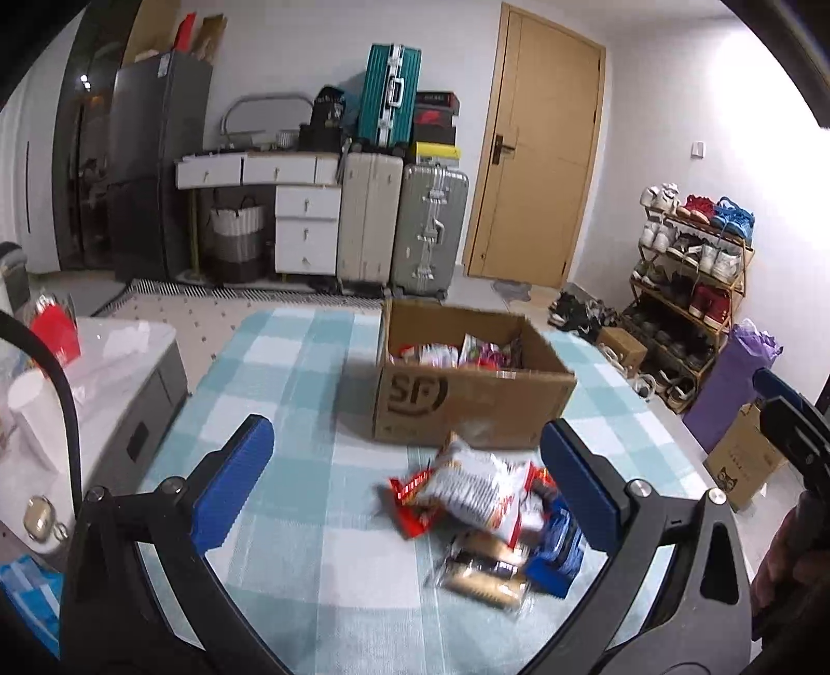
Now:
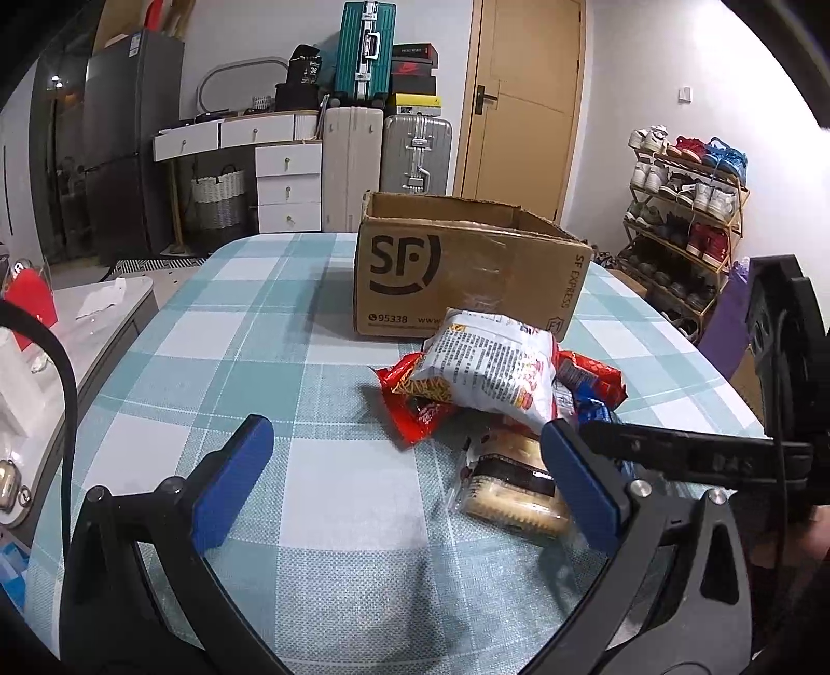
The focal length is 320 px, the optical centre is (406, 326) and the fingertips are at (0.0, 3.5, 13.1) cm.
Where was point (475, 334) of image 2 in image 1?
[467, 471]
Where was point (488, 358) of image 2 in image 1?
[474, 491]
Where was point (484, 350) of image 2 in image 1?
[472, 485]
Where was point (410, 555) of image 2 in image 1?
[407, 611]
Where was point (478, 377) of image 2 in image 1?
[464, 503]
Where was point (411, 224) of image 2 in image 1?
[425, 366]
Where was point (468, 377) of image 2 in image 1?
[458, 502]
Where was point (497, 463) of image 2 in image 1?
[472, 556]
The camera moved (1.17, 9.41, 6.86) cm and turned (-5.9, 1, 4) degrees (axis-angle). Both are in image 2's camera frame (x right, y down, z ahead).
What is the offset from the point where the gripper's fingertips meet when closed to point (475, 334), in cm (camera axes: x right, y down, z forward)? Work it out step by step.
Same point in image 1: (467, 471)
Lens distortion: too large to triangulate
Estimated depth ≈ 19.6 cm
Right of the camera = (x - centre x) × depth / focal length = (475 - 406) × 19.6 / 320 = 4.2 cm
Down from the camera = (y - centre y) × depth / focal length = (334 - 326) × 19.6 / 320 = 0.5 cm
Offset = (right, down, depth) - fingertips = (4.2, 0.5, 19.6) - (0.0, 3.5, 13.1) = (4.2, -3.0, 6.5) cm
Between the fingers? no
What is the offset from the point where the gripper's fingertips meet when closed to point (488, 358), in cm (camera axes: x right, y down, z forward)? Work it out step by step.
Same point in image 1: (474, 491)
Lens distortion: too large to triangulate
Estimated depth ≈ 18.3 cm
Right of the camera ≈ 4.9 cm
Down from the camera ≈ 1.9 cm
Offset = (right, down, depth) - fingertips = (4.9, 1.9, 18.3) - (0.0, 3.5, 13.1) = (4.9, -1.6, 5.2) cm
Between the fingers? no
